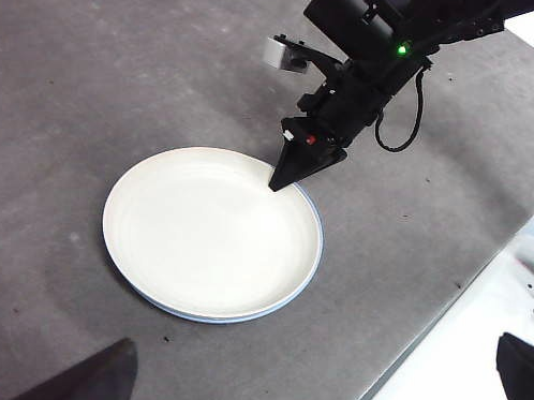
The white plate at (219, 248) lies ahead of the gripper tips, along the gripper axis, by 13.9 inches.
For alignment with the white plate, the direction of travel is left.
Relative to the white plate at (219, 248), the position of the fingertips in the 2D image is lower.
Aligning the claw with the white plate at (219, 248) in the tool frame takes 4.0 inches left and 4.6 inches down.
